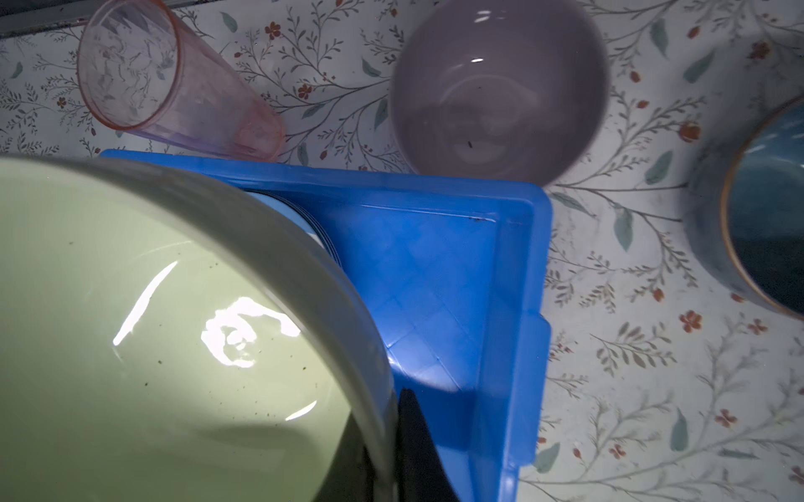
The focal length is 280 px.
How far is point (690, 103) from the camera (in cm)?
23.8
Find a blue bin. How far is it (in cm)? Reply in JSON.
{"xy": [442, 244], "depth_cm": 27.9}
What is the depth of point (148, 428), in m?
0.124
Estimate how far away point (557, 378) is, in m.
0.262
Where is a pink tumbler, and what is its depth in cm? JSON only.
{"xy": [222, 121], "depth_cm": 21.9}
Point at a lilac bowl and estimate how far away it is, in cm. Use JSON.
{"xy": [501, 80], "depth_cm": 26.9}
